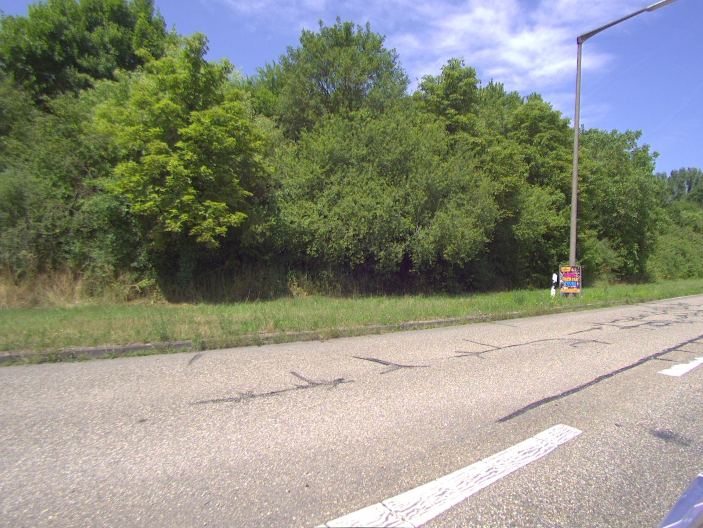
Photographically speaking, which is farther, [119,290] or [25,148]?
[25,148]

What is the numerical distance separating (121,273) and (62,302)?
1.63m

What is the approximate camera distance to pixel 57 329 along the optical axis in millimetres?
7315

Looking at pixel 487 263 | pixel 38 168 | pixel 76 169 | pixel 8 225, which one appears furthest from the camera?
pixel 487 263

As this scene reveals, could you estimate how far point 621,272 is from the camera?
28661 mm

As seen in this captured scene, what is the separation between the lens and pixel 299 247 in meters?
15.4

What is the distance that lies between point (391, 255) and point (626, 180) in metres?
23.0

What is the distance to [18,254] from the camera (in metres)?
12.0

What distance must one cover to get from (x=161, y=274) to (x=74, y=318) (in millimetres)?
5176

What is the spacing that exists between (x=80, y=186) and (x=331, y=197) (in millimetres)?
8362

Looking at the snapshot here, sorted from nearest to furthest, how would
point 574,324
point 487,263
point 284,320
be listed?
point 284,320
point 574,324
point 487,263

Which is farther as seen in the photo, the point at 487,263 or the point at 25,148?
the point at 487,263

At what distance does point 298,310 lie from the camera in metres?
10.1

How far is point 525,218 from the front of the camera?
18.3 meters

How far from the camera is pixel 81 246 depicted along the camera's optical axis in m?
12.4

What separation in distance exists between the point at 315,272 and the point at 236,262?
275 centimetres

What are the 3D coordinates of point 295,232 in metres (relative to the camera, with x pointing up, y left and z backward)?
(1.01, 1.89, -14.91)

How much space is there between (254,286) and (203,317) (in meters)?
5.35

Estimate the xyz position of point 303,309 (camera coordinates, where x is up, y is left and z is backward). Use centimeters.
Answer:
(-102, 110, -1018)

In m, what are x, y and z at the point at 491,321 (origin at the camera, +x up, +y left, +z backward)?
(-1.30, -3.28, -10.13)

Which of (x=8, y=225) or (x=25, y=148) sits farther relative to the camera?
(x=25, y=148)

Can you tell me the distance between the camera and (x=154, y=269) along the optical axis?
537 inches

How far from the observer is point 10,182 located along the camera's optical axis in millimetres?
11916
